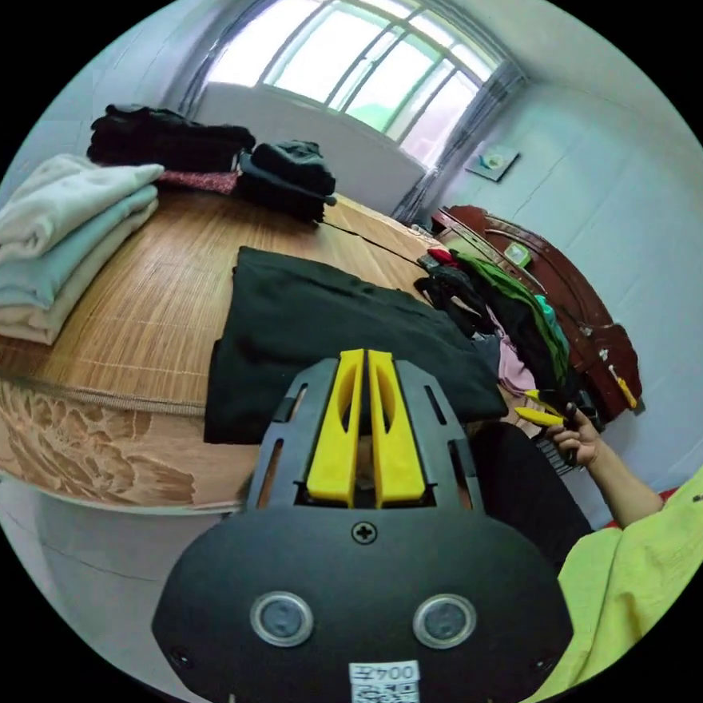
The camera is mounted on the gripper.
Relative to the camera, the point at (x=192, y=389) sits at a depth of 0.21 m.
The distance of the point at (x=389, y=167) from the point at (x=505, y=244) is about 1.54 m.
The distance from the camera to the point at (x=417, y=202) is 2.34 m.
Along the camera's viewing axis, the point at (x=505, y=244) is 1.58 m out.
